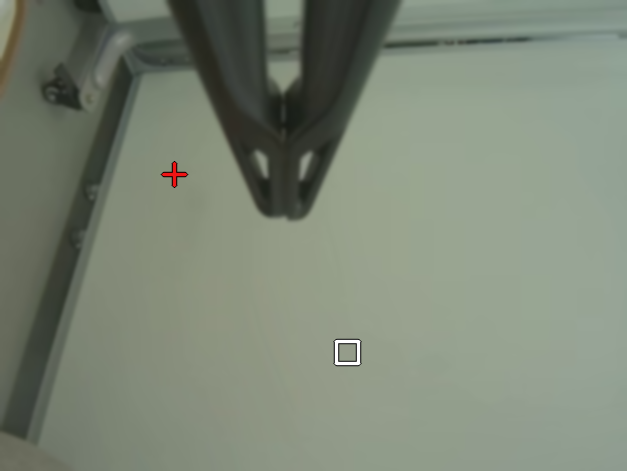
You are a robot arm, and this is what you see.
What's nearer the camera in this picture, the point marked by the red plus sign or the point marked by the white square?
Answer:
point marked by the white square
